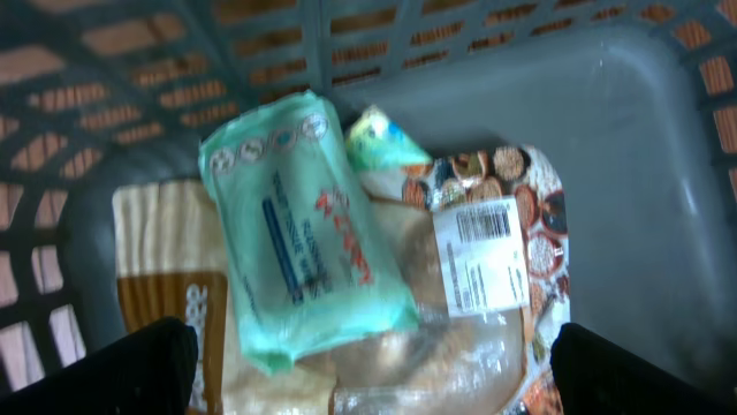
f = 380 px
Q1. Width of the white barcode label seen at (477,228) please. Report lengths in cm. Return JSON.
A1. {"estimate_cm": 3.8}

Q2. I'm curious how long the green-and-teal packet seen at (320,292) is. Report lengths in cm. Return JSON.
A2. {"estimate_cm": 11.5}

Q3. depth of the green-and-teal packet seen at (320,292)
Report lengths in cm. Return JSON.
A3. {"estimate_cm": 14.9}

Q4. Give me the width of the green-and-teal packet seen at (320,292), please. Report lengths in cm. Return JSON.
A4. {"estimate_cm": 6.4}

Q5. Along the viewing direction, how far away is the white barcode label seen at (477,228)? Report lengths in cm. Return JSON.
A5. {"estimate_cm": 17.0}

